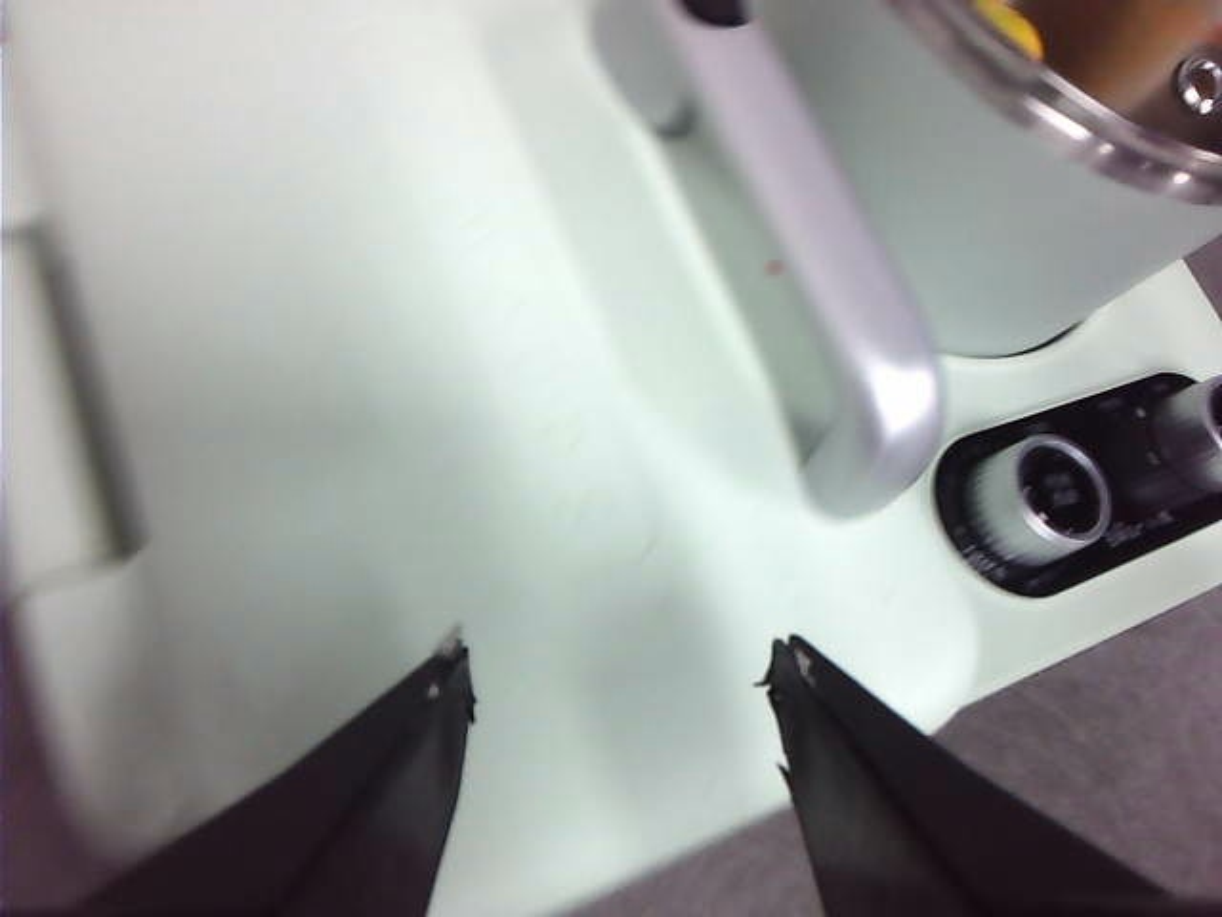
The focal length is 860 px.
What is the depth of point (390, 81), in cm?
20.8
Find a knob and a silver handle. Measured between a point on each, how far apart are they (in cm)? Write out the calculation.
Knob: at (1037, 495), depth ≈ 23.8 cm
Silver handle: at (676, 65), depth ≈ 19.8 cm
Offset in the image plane ≈ 14.2 cm
Depth offset = 23.8 - 19.8 = 4.0 cm
Total distance = √(offset in the image plane² + depth offset²) = √(14.2² + 4.0²) = 14.8 cm
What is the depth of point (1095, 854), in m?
0.07
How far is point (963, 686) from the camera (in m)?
0.19
